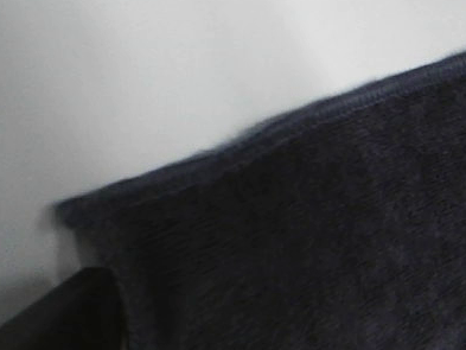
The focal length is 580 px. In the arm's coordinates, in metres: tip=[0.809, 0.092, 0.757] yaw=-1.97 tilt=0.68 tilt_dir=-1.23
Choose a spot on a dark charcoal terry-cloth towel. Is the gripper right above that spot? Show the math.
Dark charcoal terry-cloth towel: pixel (311, 267)
Going straight down, the gripper lands at: (245, 290)
Error right in the image: about 0.020 m
Error up in the image: about 0.004 m
Image right, in the arm's axes = (cos(yaw), sin(yaw)) = (cos(-1.97), sin(-1.97)) = (-0.389, -0.921)
Image up, in the arm's axes = (-sin(yaw), cos(yaw)) = (0.921, -0.389)
Move = error right * image right + error up * image up = 0.020 * (-0.389, -0.921) + 0.004 * (0.921, -0.389) = (-0.004, -0.020) m
New position = tip + move = (0.809, 0.092) + (-0.004, -0.020) = (0.805, 0.072) m
Distance to move = sqrt((-0.004)^2 + (-0.020)^2) = 0.02040 m
Lined up (within 0.02 m)? 0.02040 >= 0.02, so no
